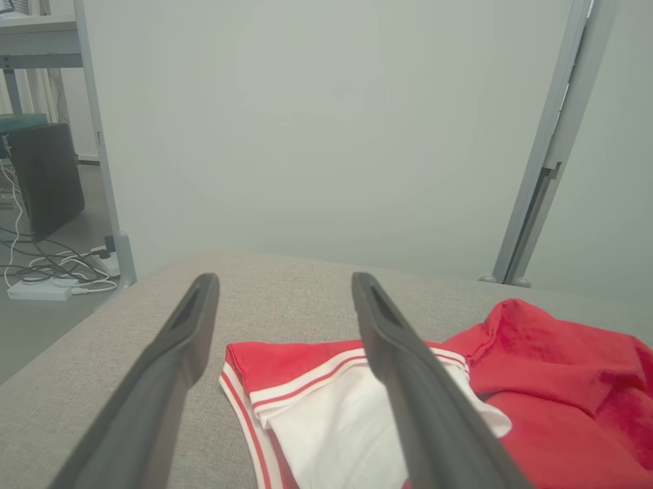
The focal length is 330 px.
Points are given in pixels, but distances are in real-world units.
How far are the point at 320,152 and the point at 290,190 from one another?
0.113 m

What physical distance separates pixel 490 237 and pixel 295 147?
18.76 inches

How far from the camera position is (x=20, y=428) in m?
0.212

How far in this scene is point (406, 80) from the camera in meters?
0.679

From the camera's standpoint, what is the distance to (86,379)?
25.7cm

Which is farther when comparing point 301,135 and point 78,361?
point 301,135

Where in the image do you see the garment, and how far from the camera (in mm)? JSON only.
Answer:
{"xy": [563, 387], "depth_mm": 218}

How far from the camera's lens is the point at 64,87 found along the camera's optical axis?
2.660m

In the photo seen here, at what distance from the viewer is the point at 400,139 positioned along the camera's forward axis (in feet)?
2.362

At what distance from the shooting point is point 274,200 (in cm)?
80.3

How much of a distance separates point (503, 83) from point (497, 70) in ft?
0.087

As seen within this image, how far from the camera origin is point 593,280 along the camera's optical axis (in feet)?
2.598

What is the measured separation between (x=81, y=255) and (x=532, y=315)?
144.5cm

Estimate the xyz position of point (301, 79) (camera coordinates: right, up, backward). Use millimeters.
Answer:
(-52, 341, -699)

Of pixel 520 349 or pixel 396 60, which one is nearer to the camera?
pixel 520 349

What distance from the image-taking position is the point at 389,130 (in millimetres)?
715

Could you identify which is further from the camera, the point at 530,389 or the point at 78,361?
the point at 78,361

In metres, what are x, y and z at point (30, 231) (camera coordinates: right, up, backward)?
(-1.280, 0.062, -1.294)
